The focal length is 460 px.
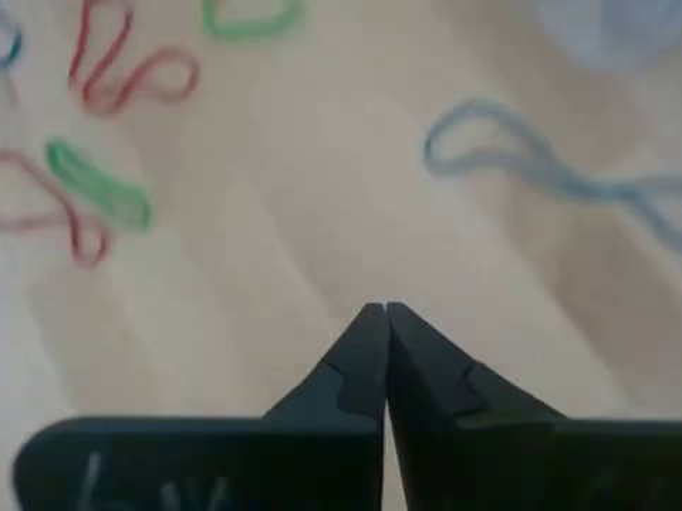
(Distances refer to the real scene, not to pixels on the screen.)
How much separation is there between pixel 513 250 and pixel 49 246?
0.253 m

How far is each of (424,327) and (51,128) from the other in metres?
0.283

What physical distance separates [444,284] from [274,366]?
93mm

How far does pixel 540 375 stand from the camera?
0.213m

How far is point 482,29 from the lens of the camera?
253 millimetres

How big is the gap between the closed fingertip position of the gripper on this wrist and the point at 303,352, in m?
0.127

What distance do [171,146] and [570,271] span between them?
0.729 ft

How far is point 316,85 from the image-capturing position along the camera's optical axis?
259mm

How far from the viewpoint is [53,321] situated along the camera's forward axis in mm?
251

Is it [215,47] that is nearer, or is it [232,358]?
[232,358]

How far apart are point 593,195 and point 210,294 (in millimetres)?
199

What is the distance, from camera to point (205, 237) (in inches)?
9.80

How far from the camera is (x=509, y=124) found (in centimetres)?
24.0

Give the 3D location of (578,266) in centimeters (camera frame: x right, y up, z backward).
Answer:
(11.3, -0.5, -22.1)

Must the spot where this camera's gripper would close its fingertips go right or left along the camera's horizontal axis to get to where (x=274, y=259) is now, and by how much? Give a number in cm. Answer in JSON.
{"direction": "left", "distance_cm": 4.4}

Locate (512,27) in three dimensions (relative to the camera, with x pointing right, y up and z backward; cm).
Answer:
(9.3, 12.4, -25.1)

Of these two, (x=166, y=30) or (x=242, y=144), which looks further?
(x=166, y=30)

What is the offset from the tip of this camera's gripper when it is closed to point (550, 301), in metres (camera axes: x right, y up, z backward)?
(0.090, -0.003, -0.110)

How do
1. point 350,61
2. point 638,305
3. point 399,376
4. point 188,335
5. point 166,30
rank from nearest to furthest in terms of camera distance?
point 399,376 → point 638,305 → point 188,335 → point 350,61 → point 166,30

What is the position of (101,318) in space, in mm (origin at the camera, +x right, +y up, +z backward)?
(-129, -34, -247)

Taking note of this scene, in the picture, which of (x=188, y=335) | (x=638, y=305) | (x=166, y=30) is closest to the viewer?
(x=638, y=305)

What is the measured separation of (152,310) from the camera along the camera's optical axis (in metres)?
0.245

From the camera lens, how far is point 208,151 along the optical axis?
0.260m

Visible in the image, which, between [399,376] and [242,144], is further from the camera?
[242,144]

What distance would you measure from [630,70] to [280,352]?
0.229 meters

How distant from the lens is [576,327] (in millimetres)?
215

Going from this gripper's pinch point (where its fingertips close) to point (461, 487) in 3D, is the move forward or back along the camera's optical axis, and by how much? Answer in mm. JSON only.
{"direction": "back", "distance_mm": 51}
